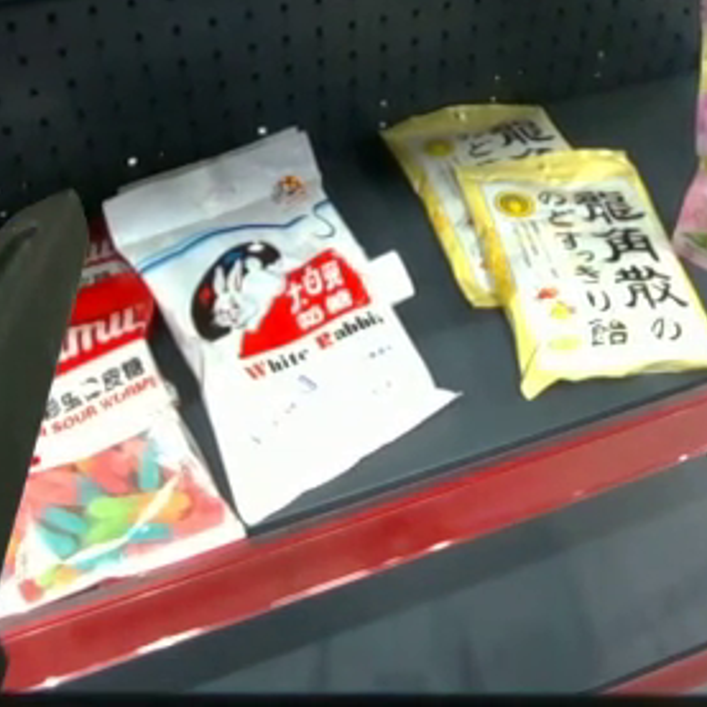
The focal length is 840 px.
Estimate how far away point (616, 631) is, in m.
0.78
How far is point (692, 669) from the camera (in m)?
0.78
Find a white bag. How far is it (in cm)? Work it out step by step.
Pixel: (241, 248)
Endpoints: (184, 169), (351, 462)
Span in pixels = sqrt((351 - 184)^2 + (462 - 169)^2) = 337 px
Actual span ≈ 20.7 cm
Distance from the camera = focal length * actual span / span in pixels = 840 * 20.7 / 337 = 51.6 cm
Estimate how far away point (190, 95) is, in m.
0.57
